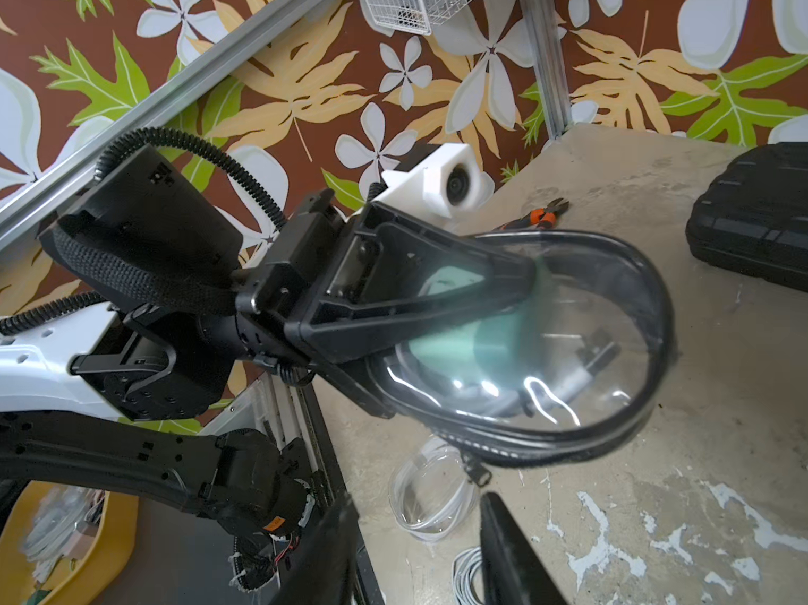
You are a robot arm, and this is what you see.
Prompt: Assuming the black-rimmed oval case at (x=595, y=379) does not move, does the gripper need to slide leftward to line up with it? Reply YES or NO.
Response: NO

Prompt: Does a move to the right take the gripper away from the teal plug at (x=458, y=334)? Reply YES or NO.
Response: NO

Prompt: As seen in this image, should the gripper go up or down to move away from the teal plug at (x=458, y=334)?
Response: down

